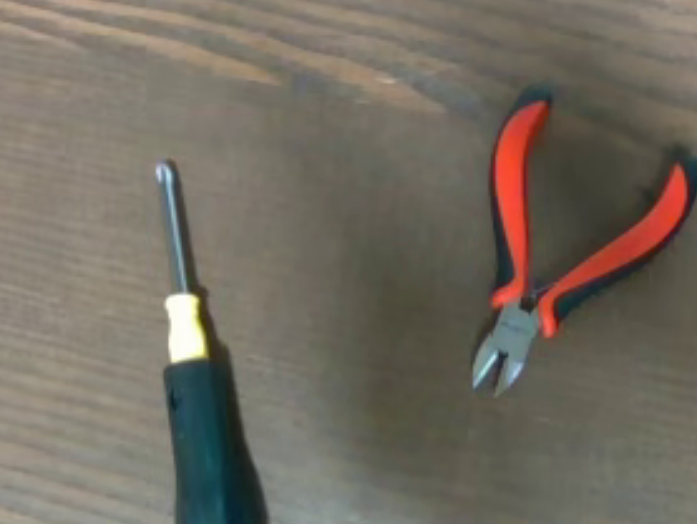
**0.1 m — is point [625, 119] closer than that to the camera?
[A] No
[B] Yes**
A

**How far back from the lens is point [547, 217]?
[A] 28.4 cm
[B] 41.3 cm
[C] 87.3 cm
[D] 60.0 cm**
A

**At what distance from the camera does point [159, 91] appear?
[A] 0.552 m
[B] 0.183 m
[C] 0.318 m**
C

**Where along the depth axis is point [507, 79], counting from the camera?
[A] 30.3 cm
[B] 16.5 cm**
A

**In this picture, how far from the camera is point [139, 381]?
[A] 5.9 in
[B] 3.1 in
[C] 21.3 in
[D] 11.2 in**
D

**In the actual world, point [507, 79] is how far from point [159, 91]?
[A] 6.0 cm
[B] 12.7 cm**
B

